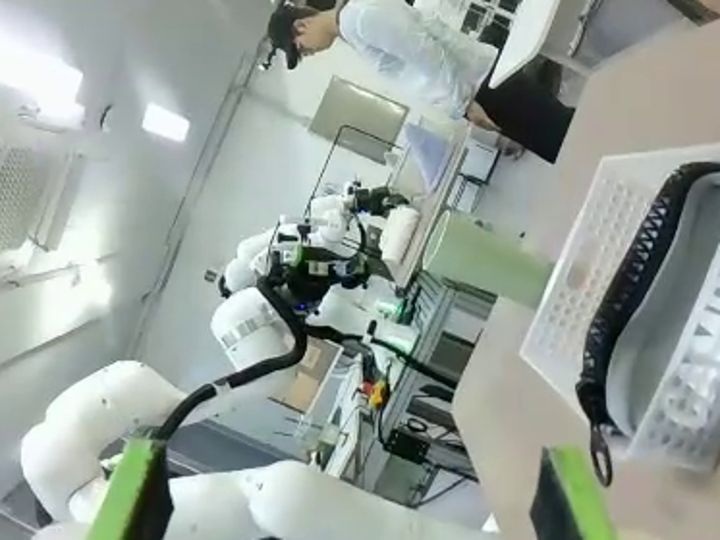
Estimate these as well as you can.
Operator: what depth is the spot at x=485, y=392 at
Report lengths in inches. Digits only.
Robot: 39.0
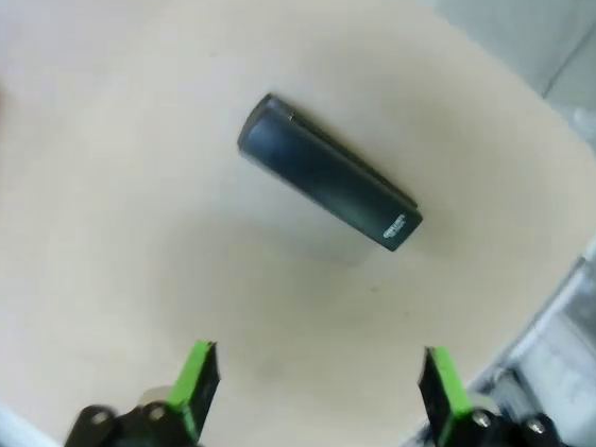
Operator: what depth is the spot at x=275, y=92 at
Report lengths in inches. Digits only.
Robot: 9.2
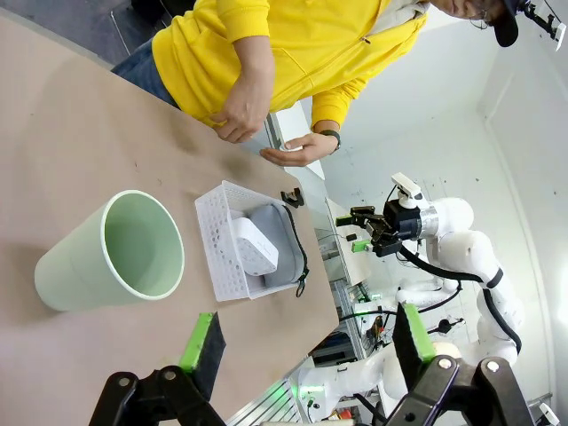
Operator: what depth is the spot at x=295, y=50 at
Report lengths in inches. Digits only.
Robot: 24.4
